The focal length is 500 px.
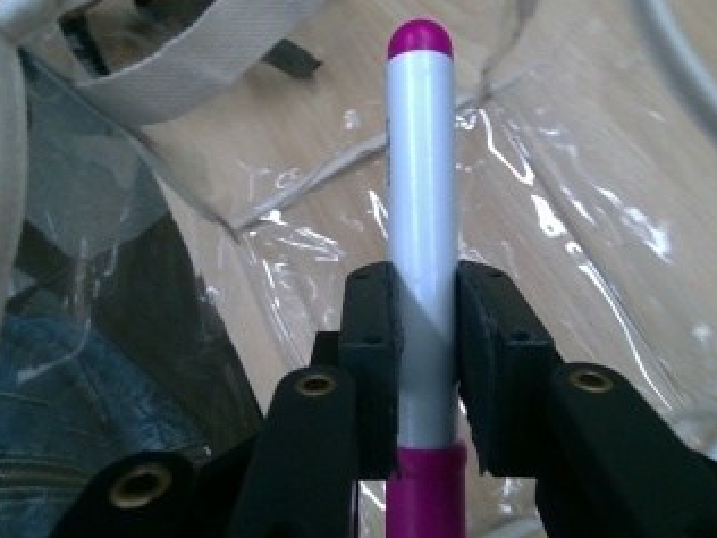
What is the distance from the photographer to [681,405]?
10.50 inches

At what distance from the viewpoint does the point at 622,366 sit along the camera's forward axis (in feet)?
0.905

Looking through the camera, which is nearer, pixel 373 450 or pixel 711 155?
pixel 373 450

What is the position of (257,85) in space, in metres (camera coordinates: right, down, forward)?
(-0.072, -0.132, 0.358)

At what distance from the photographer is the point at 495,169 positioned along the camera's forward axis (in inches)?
12.42

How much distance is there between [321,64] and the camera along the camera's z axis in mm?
353

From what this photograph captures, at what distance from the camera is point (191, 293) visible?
363 millimetres

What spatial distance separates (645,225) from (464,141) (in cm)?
12.5

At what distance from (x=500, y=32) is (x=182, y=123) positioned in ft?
0.768

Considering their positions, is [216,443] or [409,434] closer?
[409,434]

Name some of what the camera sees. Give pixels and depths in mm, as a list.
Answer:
- marker [423,223]: 108 mm

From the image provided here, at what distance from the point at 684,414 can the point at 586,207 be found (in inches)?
5.15

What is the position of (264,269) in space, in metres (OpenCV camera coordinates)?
(-0.060, 0.000, 0.322)

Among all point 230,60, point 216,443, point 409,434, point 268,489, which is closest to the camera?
point 268,489

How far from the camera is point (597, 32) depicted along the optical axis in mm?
329

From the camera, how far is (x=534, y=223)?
303 millimetres

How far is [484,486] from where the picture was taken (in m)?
0.272

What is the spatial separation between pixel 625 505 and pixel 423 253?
0.213 ft
